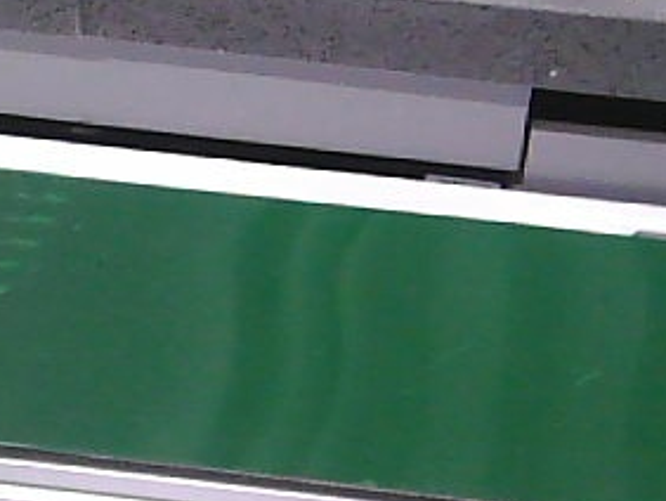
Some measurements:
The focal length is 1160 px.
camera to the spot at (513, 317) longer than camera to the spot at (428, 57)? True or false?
False
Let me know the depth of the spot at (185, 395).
About 0.302 m.
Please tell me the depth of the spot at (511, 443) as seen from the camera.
Its depth is about 0.292 m.
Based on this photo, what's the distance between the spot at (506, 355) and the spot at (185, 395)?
Roughly 0.091 m in a straight line.
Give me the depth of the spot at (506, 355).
That's 0.327 m.
